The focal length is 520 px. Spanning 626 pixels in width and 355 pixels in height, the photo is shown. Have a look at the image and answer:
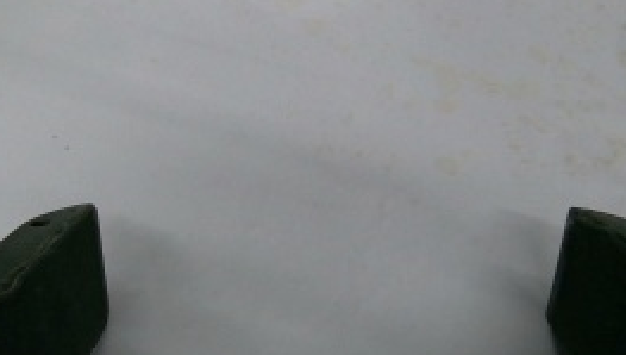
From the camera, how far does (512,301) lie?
0.104 m

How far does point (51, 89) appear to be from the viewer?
0.123 metres

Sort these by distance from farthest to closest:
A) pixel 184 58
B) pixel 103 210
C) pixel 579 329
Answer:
pixel 184 58 > pixel 103 210 > pixel 579 329

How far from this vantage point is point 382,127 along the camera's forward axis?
12.3 cm

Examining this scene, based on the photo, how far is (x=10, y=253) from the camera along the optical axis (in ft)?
0.223

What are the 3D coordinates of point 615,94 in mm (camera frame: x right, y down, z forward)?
(74, -20, 133)

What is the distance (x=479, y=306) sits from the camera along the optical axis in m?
0.103

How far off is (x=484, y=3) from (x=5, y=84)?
0.411ft

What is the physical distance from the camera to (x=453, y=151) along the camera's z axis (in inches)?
4.77

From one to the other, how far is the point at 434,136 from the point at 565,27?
53 millimetres

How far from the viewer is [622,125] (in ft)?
0.420

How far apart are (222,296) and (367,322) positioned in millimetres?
29

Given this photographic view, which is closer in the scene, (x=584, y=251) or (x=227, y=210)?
(x=584, y=251)

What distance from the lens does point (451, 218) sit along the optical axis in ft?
0.369

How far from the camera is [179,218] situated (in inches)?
4.26

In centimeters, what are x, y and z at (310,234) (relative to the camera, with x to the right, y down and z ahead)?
(-0.1, 1.2, 10.8)

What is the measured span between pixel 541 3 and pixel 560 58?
0.019 metres

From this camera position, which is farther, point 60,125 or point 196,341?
point 60,125

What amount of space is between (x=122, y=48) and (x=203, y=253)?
0.199ft

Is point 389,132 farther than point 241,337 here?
Yes

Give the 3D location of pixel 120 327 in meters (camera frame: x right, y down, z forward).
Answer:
(-0.037, 0.029, 0.096)

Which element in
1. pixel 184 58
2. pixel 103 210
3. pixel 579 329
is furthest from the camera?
pixel 184 58
